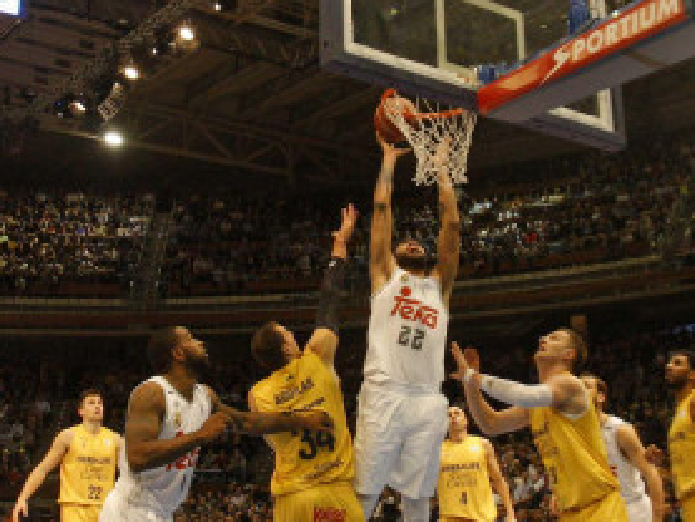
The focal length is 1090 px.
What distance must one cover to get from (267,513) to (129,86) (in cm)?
992

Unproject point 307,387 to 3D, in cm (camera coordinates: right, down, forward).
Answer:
(-20, 60, 524)

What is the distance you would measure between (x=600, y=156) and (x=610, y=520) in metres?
23.8

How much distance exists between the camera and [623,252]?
82.8ft

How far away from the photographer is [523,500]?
19.8 meters

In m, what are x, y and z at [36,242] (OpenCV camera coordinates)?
(-9.61, -0.60, 33.32)

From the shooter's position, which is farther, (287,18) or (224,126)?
(224,126)

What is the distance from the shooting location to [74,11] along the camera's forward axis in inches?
840

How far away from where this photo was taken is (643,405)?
23361 mm

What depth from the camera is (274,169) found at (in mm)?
31429

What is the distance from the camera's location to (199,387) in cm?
526

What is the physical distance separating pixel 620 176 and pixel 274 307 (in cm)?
971

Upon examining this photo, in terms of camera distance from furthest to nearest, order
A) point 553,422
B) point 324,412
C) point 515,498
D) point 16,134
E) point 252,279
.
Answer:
point 252,279 → point 16,134 → point 515,498 → point 553,422 → point 324,412

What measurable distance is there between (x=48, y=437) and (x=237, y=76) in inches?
482

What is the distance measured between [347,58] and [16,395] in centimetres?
2722

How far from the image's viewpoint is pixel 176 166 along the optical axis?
34.9m

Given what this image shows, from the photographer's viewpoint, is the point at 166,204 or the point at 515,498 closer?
the point at 515,498

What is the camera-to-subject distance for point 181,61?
25.3 metres

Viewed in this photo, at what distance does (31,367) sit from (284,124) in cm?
1188

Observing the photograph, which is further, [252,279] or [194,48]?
[252,279]

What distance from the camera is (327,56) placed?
26.4ft

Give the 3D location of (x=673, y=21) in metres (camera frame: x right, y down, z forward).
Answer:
(2.15, -1.59, 7.20)

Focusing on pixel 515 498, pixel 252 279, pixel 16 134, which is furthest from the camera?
pixel 252 279
